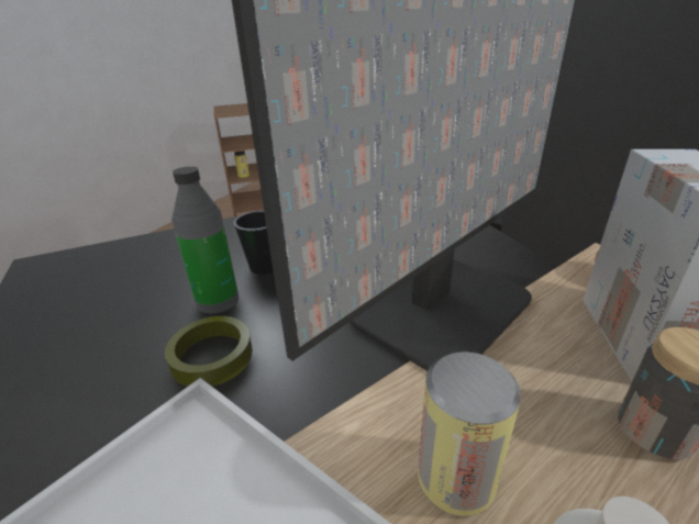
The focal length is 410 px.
Query: Is it more than 80 centimeters from the camera to the monitor at pixel [397, 157]?
Result: no
Query: What's the spatial distance between the spot at pixel [187, 176] and the cup at pixel [254, 241]? Roughly is fine.
Result: 15 centimeters
Query: the cup at pixel [254, 241] vs the spot at pixel [668, 194], which is further away
Result: the cup at pixel [254, 241]
Query: Between the spot at pixel [172, 246] and the can at pixel [465, 431], which is further from where the shot was taken?
Result: the spot at pixel [172, 246]
Query: Find the depth of the spot at pixel [226, 465]. Roughly is fine.
Result: 37 centimeters
Query: What depth does the camera see the spot at pixel [213, 437] at? Roughly is fine.
Result: 40 centimeters
Query: How far would I have to move to get from the can at pixel [465, 431] to the monitor at pixel [397, 157] in a straight line? Roughly is fine.
Result: 23 centimeters
